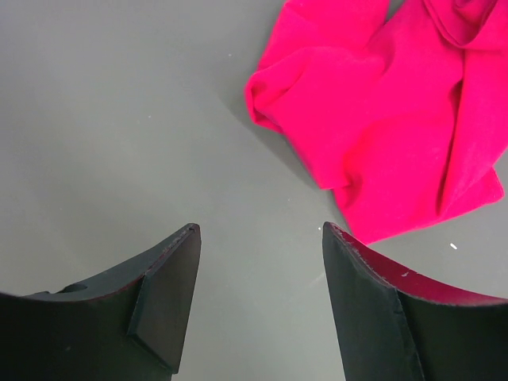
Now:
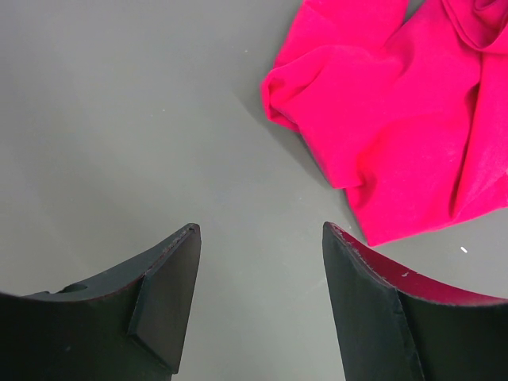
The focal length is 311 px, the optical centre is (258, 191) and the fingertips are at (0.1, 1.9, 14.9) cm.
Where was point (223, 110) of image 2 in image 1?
[208, 114]
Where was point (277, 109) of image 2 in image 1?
[261, 112]
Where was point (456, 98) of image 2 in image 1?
[439, 96]
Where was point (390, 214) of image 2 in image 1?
[377, 213]
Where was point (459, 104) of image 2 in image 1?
[442, 102]
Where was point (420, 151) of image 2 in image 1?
[405, 150]
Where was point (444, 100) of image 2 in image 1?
[428, 98]
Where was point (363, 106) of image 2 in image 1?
[347, 107]
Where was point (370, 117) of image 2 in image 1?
[353, 117]
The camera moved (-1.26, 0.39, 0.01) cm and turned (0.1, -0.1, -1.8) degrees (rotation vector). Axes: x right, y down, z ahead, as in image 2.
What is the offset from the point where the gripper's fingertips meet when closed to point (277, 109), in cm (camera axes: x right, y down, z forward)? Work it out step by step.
Same point in image 1: (261, 112)
Lens distortion: small
Without the rotation = (261, 112) rotated by (-0.1, 0.1, 1.8) degrees = (264, 113)
Shift in x = 264 - 277 = -13 px
Pixels from centre = 264 - 258 = 6 px
Depth = (focal length · move right - pixels from centre · move ahead) / shift = (311 · (-1.26) - 6 · 0.01) / (-13) = (-391.86 - 0.06) / (-13) = -391.92 / (-13) = 30.1 cm
Right of the camera = (x - centre x) · depth / focal length = (277 - 258) · 30.1 / 311 = 1.8 cm
Down from the camera = (y - centre y) · depth / focal length = (109 - 191) · 30.1 / 311 = -7.9 cm
Offset = (right, down, depth) - fingertips = (1.8, -7.9, 30.1) - (0.1, 1.9, 14.9) = (1.7, -9.8, 15.2) cm
Would closing now pinch that exact spot? no
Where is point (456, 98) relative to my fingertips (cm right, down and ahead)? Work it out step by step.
Same point in image 1: (439, 96)
Lens distortion: small
Without the rotation = (439, 96) rotated by (-0.1, 0.1, 1.8) degrees = (443, 102)
Shift in x = 443 - 456 = -13 px
Pixels from centre = 443 - 258 = 185 px
Depth = (focal length · move right - pixels from centre · move ahead) / shift = (311 · (-1.26) - 185 · 0.01) / (-13) = (-391.86 - 1.85) / (-13) = -393.71 / (-13) = 30.3 cm
Right of the camera ≈ 19.6 cm
Down from the camera ≈ -9.2 cm
Offset = (right, down, depth) - fingertips = (19.6, -9.2, 30.3) - (0.1, 1.9, 14.9) = (19.5, -11.1, 15.4) cm
Would closing now pinch that exact spot? no
